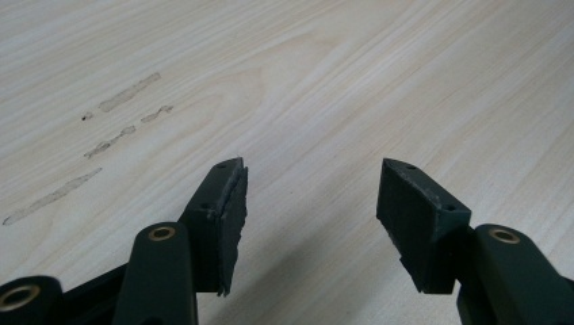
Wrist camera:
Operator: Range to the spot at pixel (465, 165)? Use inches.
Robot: 6.2 inches
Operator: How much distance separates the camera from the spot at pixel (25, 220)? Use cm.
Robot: 14.0 centimeters
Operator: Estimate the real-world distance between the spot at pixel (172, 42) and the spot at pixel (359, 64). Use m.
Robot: 0.122 meters
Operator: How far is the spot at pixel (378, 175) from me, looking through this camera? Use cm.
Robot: 15.3 centimeters
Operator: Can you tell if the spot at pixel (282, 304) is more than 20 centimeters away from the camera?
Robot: nope
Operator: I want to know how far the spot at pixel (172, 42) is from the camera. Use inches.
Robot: 7.5 inches
